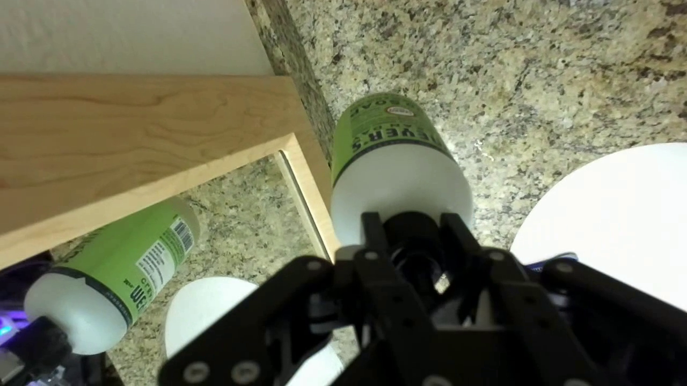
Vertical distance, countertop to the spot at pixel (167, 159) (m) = 0.299
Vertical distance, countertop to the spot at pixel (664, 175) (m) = 0.000
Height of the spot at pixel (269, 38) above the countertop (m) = 0.078
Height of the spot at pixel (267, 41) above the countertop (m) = 0.078
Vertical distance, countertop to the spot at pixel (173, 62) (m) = 0.242
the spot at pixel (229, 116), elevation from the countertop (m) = 0.227
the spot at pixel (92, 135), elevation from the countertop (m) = 0.334
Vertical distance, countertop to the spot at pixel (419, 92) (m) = 0.000
